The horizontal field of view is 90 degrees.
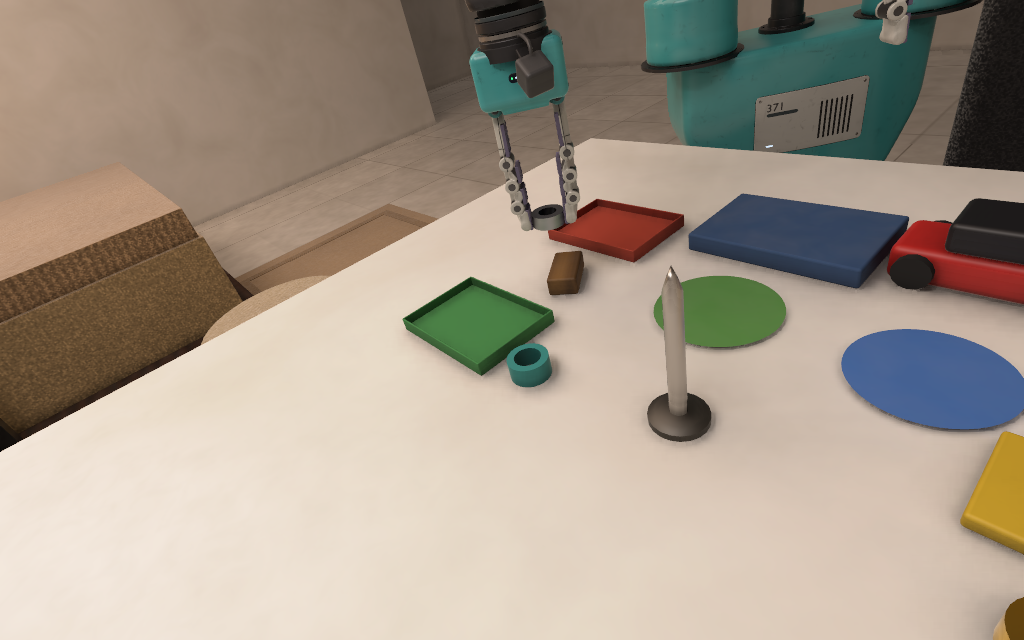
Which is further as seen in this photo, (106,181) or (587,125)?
(587,125)

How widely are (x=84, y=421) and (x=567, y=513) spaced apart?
57.9cm

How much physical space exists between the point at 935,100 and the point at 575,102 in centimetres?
253.8

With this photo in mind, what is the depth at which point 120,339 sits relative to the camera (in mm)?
1752

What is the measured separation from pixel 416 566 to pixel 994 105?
1057 mm

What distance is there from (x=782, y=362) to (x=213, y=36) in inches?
176.48

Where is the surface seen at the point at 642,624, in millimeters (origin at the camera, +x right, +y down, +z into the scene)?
(74, 172, 292)

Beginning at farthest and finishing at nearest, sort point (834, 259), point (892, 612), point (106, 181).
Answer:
point (106, 181) > point (834, 259) > point (892, 612)

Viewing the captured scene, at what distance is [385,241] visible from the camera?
2.822 metres

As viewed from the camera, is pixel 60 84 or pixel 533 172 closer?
pixel 533 172

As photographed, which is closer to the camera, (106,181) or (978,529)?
(978,529)

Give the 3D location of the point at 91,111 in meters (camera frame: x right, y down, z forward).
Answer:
(-2.739, -1.358, 3.362)

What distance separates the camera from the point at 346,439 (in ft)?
1.546

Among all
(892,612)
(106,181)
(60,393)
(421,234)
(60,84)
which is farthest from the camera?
(60,84)

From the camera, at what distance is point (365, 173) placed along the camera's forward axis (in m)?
4.111

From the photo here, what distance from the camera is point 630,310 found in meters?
0.537

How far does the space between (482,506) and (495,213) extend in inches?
21.48

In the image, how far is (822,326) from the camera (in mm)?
456

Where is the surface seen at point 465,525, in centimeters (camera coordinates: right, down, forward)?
(-3.3, 14.7, 37.0)

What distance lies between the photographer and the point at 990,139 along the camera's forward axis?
82.6 centimetres

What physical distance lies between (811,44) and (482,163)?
298.5cm

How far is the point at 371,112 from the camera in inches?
179.44

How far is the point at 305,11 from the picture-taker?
3986 mm
